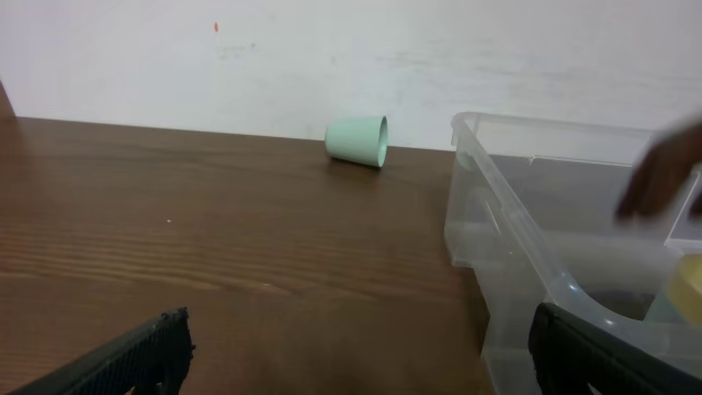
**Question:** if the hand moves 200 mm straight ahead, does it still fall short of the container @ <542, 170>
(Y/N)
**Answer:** Y.

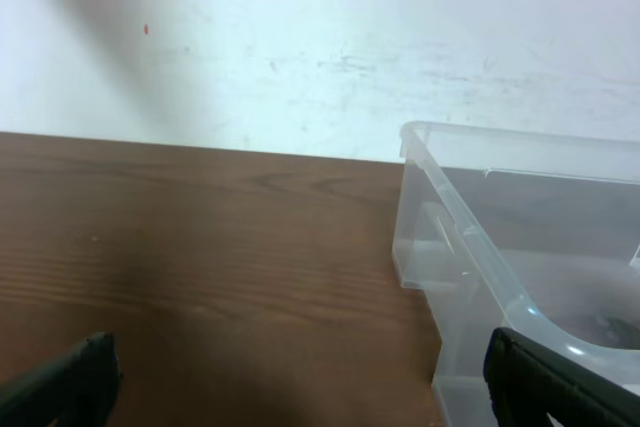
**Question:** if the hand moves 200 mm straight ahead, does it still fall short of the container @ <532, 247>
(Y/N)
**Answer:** Y.

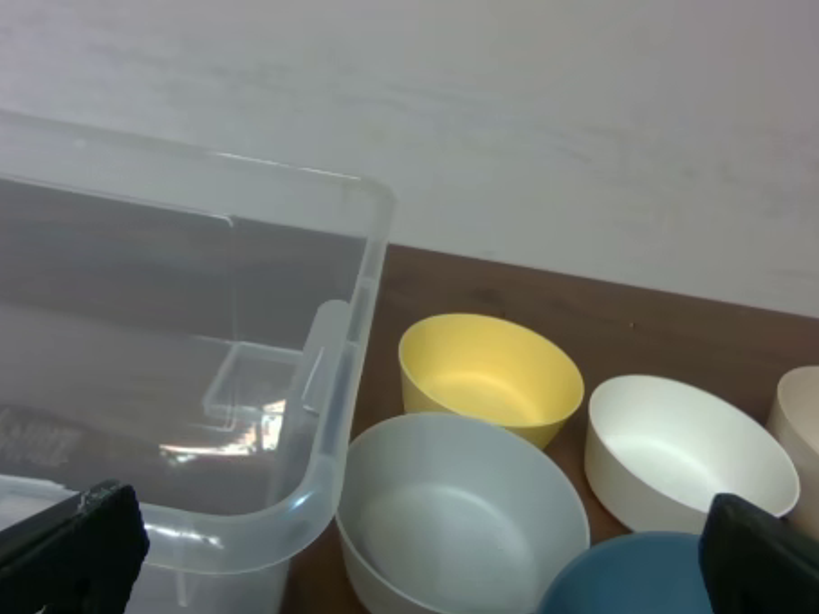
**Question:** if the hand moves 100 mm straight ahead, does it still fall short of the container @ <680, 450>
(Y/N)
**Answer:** Y.

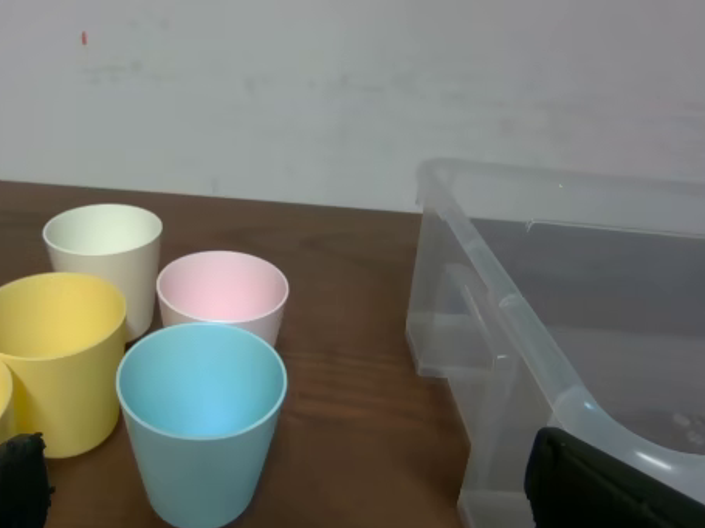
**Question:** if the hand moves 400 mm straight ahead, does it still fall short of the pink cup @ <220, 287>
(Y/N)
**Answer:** N.

